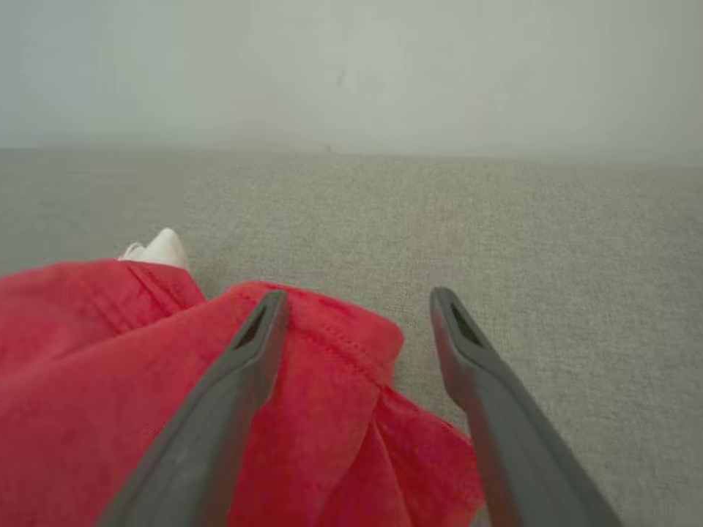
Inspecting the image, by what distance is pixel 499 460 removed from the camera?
6.2 centimetres

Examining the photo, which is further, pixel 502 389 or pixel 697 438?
pixel 697 438

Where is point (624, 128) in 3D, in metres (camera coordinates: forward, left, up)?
(0.363, -0.283, 0.141)

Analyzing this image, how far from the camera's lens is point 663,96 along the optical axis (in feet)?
1.09

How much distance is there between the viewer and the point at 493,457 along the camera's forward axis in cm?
6.4

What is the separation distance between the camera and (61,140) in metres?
0.54

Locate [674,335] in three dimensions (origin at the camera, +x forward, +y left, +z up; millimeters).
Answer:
(160, -156, -34)

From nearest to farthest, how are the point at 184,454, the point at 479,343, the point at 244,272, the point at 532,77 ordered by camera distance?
1. the point at 184,454
2. the point at 479,343
3. the point at 244,272
4. the point at 532,77

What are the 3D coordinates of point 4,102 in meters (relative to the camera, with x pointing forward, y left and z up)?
(0.513, 0.479, 0.222)

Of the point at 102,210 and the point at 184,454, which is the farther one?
the point at 102,210

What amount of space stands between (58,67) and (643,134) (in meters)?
0.68

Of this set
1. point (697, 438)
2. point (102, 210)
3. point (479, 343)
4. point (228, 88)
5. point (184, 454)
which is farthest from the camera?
point (228, 88)

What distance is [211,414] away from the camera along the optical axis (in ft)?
0.23

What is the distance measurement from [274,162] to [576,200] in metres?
0.24

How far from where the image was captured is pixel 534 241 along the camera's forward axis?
21.3cm

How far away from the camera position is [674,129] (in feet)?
1.15

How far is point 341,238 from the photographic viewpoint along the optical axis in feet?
0.77

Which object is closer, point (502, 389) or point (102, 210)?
point (502, 389)

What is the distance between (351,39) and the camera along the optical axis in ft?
1.21

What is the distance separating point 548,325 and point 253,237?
7.25 inches

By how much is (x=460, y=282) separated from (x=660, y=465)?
11.7cm

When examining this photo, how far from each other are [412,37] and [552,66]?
13.7cm

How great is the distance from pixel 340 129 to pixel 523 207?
0.27m
